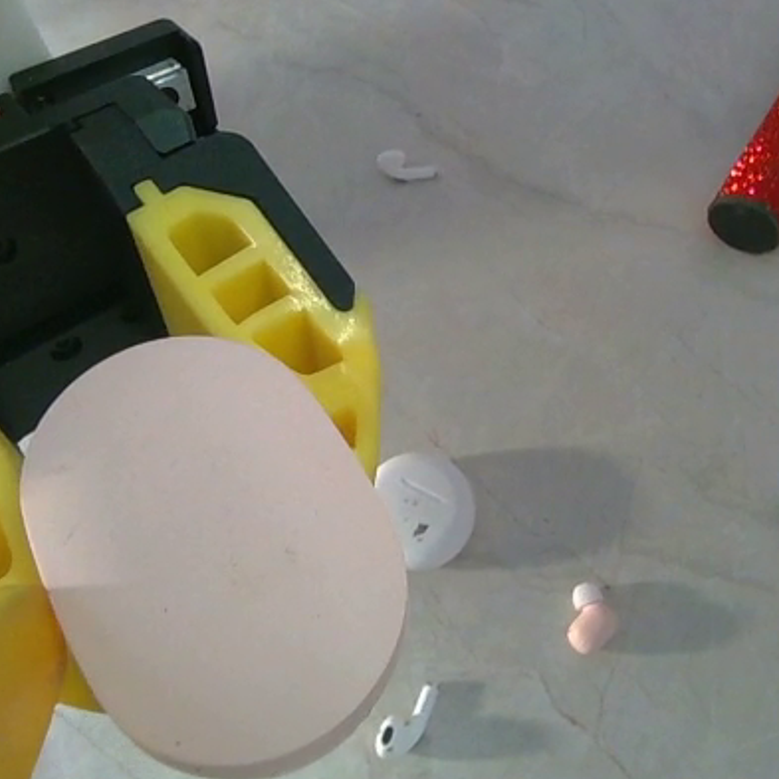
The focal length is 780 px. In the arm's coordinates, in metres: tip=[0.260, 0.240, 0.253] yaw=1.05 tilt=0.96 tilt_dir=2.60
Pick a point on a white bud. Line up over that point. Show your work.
White bud: pixel (403, 734)
Going straight down, the gripper lands at: (433, 720)
Offset right in the image: about -0.011 m
Offset up in the image: about -0.005 m
Image right, in the arm's axes = (cos(yaw), sin(yaw)) = (cos(1.05), sin(1.05)) = (0.498, 0.867)
Image up, in the arm's axes = (-sin(yaw), cos(yaw)) = (-0.867, 0.498)
Move = offset right * image right + offset up * image up = -0.011 * (0.498, 0.867) + (-0.005) * (-0.867, 0.498) = (-0.001, -0.012) m
New position = tip + move = (0.260, 0.240) + (-0.001, -0.012) = (0.259, 0.228) m
Length of the move = sqrt((-0.001)^2 + (-0.012)^2) = 0.012 m
Lined up to begin with (within 0.02 m)? 0.012 < 0.02, so yes
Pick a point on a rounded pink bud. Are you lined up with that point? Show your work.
Rounded pink bud: pixel (593, 615)
Going straight down, the gripper lands at: (433, 720)
Offset right in the image: about 0.065 m
Offset up in the image: about 0.037 m
Image right, in the arm's axes = (cos(yaw), sin(yaw)) = (cos(1.05), sin(1.05)) = (0.498, 0.867)
Image up, in the arm's axes = (-sin(yaw), cos(yaw)) = (-0.867, 0.498)
Move = offset right * image right + offset up * image up = 0.065 * (0.498, 0.867) + 0.037 * (-0.867, 0.498) = (0.000, 0.075) m
New position = tip + move = (0.260, 0.240) + (0.000, 0.075) = (0.260, 0.315) m
Length of the move = sqrt(0.000^2 + 0.075^2) = 0.075 m
Lined up (within 0.02 m)? 0.075 >= 0.02, so no
